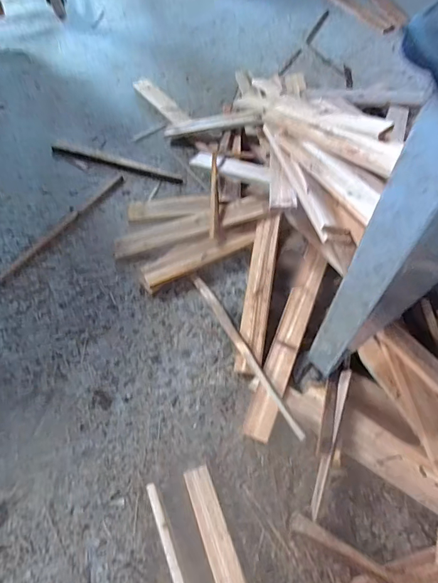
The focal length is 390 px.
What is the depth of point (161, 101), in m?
1.379
